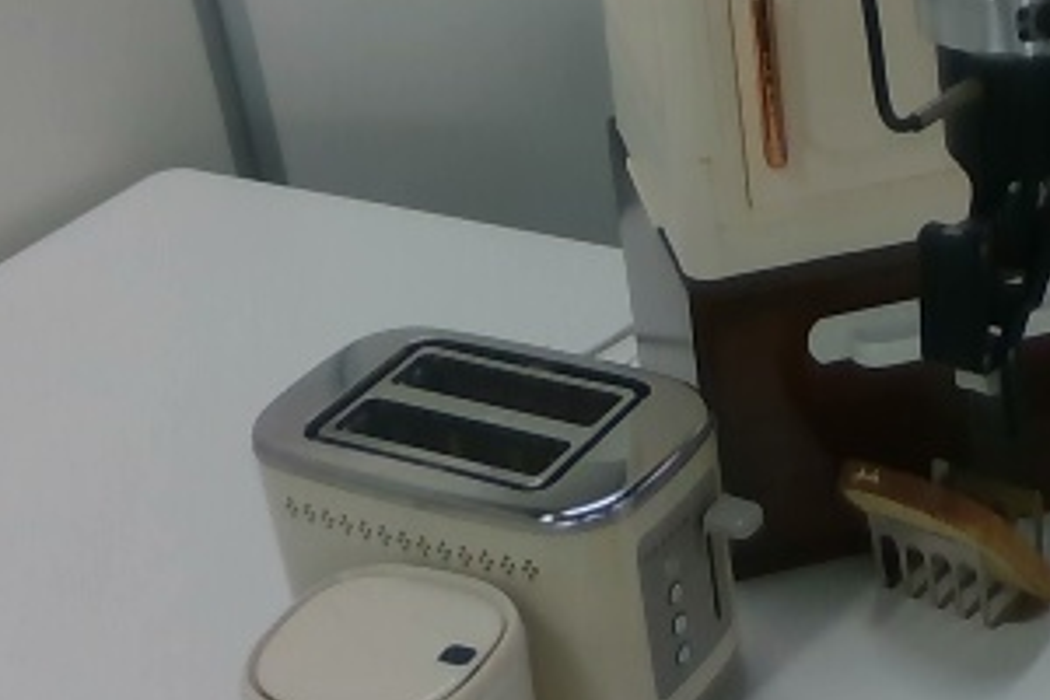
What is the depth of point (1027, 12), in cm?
79.2
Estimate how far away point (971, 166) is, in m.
0.847
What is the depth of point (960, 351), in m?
0.850
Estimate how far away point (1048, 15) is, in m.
0.785
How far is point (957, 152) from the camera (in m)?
0.852
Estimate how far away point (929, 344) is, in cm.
85.6
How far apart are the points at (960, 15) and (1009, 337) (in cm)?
13.4
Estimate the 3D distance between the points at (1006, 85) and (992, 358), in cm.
11.3
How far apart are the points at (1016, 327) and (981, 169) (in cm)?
6.7
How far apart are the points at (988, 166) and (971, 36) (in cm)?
5.7
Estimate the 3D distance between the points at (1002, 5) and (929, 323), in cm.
13.2
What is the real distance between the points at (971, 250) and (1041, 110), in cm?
6.0
